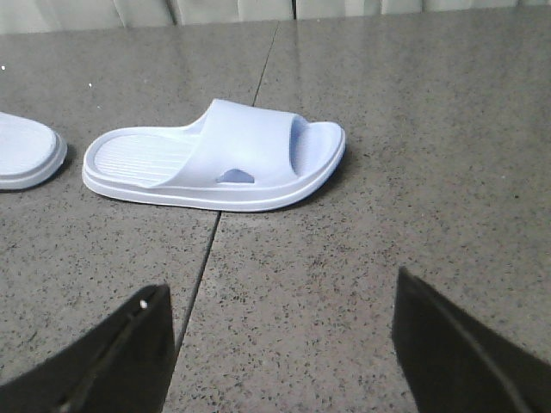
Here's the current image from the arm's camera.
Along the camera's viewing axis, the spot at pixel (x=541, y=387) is 6.5 cm out.
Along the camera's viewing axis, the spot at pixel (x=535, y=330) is 25.4 cm out.
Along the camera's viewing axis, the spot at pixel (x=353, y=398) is 23.7 cm out.
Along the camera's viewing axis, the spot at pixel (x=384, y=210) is 34.0 cm out.
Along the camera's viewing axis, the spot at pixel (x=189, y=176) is 34.2 cm out.
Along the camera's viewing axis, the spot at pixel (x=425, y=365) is 9.5 cm out.
